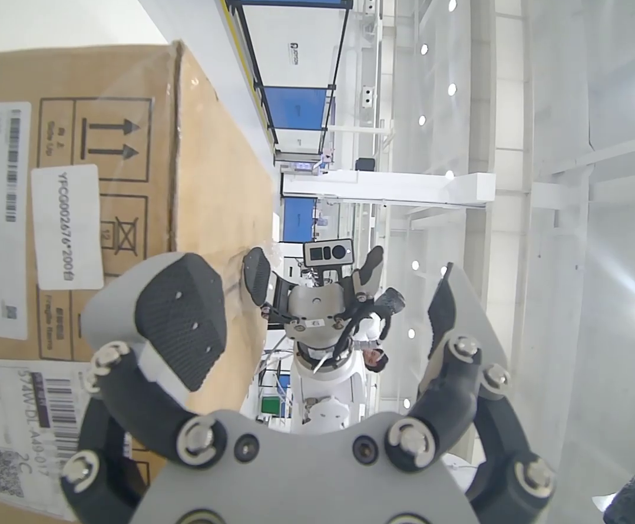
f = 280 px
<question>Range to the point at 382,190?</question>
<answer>about 678.8 cm</answer>
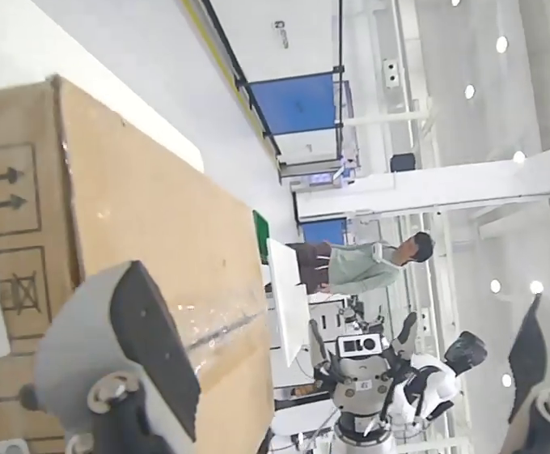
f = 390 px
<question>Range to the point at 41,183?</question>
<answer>about 15.3 cm</answer>
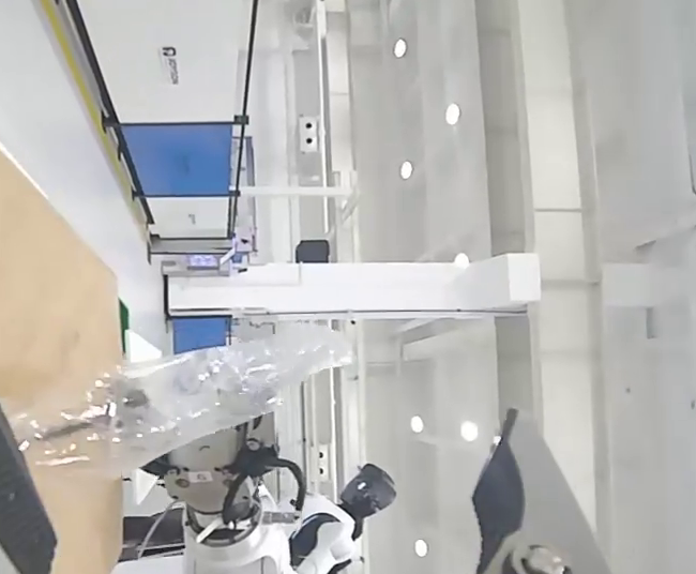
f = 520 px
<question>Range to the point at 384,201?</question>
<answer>about 807.2 cm</answer>
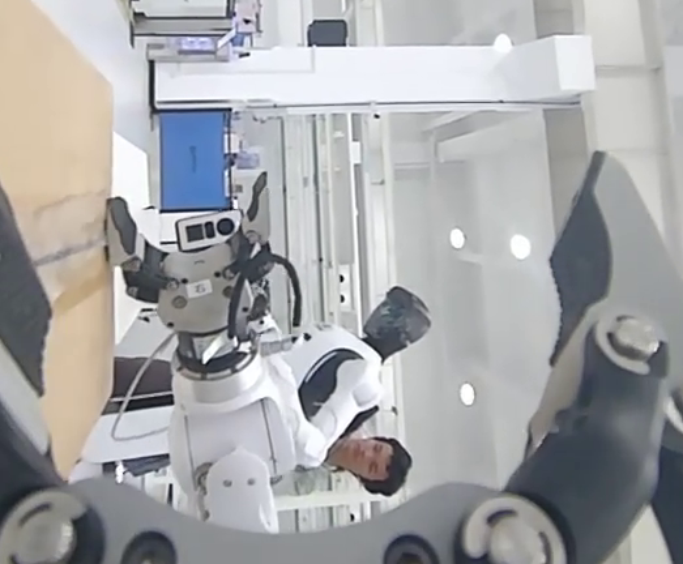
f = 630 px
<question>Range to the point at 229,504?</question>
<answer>about 53.8 cm</answer>
